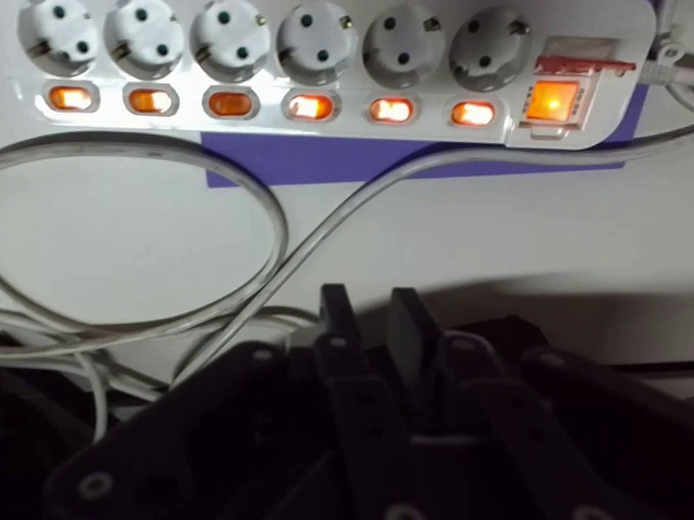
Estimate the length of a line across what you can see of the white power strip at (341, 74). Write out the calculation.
True size ≈ 31.4 cm
Edges: (4, 74), (638, 74)
Size in the image = 638 - 4 = 634 px
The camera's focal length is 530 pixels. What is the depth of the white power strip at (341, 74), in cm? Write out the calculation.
Depth = focal length * true size / size in the image = 530 * 31.4 / 634 = 26.2 cm
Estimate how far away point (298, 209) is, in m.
0.349
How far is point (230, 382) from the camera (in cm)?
11.0
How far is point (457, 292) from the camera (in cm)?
38.3
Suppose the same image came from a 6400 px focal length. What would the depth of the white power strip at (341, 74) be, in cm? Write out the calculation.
Depth = focal length * true size / size in the image = 6400 * 31.4 / 634 = 317.0 cm
